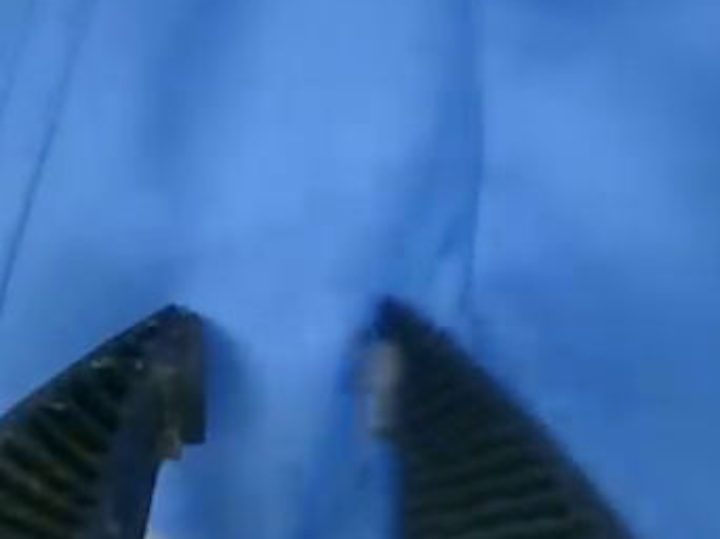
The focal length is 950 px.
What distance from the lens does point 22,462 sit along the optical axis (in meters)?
0.098

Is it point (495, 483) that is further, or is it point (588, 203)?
point (588, 203)

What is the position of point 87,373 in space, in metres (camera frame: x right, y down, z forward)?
(-0.033, 0.013, 0.114)

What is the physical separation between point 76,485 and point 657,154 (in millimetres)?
88

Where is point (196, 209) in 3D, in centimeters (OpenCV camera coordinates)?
(-2.3, -0.8, 13.2)

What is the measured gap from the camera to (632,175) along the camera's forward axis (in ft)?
0.449

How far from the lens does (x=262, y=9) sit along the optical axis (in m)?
0.123

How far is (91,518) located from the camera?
95 millimetres

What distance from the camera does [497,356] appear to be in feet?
0.479

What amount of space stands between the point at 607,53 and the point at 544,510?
64mm

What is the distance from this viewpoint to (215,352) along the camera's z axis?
140 mm

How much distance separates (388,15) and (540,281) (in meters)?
0.045

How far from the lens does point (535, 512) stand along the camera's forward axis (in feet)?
0.317

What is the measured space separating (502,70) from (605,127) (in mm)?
16

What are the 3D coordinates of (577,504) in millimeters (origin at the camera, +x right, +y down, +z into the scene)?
(21, 23, 98)

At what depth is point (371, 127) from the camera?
12.8 cm

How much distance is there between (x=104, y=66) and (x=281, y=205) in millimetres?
30

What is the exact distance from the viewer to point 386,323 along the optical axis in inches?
5.29

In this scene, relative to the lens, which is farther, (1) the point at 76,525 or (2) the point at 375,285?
(2) the point at 375,285
